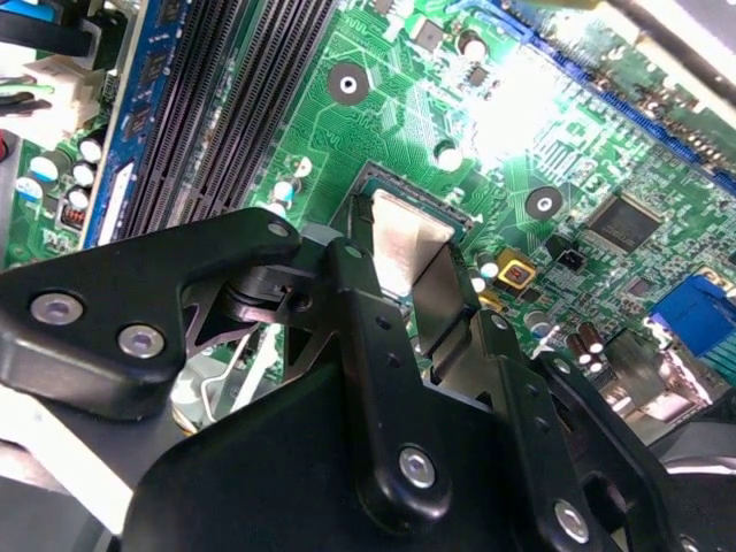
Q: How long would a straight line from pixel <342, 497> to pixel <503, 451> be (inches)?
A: Somewhere around 1.4 inches.
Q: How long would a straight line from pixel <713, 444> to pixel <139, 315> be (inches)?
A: Somewhere around 6.1 inches.
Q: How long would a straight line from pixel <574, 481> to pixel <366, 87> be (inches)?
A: Somewhere around 4.4 inches.
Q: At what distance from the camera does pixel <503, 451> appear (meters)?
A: I'd estimate 0.083 meters.
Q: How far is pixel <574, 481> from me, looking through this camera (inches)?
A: The camera is 3.1 inches from pixel <574, 481>.
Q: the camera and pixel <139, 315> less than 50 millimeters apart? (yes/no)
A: no
